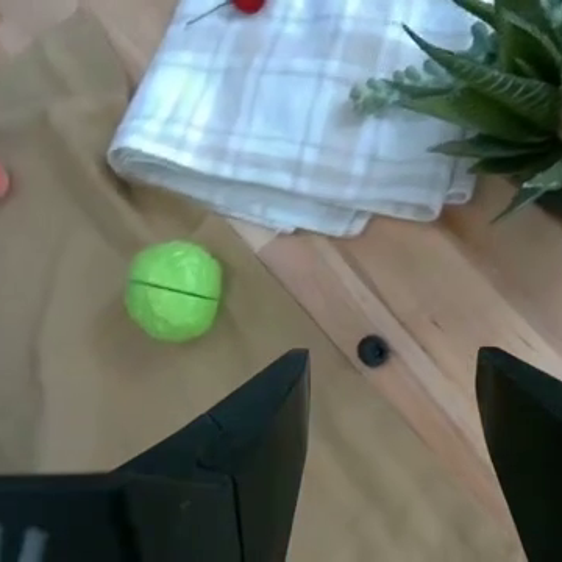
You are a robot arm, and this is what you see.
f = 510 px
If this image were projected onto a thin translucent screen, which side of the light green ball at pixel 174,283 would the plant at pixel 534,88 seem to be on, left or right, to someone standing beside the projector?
right
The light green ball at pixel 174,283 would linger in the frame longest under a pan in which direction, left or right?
left
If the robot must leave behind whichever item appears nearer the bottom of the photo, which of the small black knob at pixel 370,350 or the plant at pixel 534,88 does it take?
the plant
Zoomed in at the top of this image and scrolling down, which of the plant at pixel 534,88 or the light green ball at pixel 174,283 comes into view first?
the plant
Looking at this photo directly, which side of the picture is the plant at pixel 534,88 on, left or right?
right
